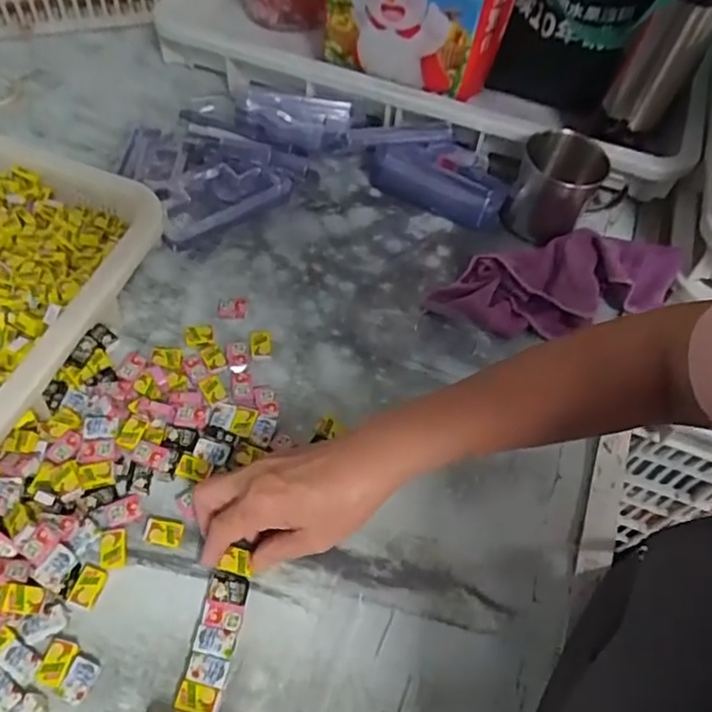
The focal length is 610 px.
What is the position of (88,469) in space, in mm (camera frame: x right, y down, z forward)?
(-201, 85, 445)

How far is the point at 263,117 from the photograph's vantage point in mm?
674

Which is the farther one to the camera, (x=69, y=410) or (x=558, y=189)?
(x=558, y=189)

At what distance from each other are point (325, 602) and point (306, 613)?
0.015 metres

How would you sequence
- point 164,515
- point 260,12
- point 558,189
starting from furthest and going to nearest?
point 260,12, point 558,189, point 164,515

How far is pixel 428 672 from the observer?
1.325 ft

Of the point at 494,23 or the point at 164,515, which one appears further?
the point at 494,23

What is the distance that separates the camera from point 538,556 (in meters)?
0.458

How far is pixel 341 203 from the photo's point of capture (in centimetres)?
66.2

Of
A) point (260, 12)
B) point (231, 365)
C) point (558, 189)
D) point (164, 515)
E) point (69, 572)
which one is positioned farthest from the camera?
point (260, 12)

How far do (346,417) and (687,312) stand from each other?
0.254m

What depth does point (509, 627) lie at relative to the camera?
0.426 m

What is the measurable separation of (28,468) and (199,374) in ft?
0.484

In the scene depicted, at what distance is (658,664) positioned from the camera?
26.7 cm

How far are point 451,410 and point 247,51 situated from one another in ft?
1.794

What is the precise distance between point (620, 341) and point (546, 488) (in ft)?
0.521

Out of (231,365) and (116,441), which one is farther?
(231,365)

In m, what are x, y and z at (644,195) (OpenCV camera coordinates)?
(0.304, -0.169, 0.673)

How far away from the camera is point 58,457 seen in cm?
44.4

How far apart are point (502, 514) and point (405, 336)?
0.175 m

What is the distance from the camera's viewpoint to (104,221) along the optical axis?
560 mm

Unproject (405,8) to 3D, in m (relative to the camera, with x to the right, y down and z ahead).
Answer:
(0.049, -0.361, 0.653)

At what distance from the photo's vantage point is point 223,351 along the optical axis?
528 millimetres
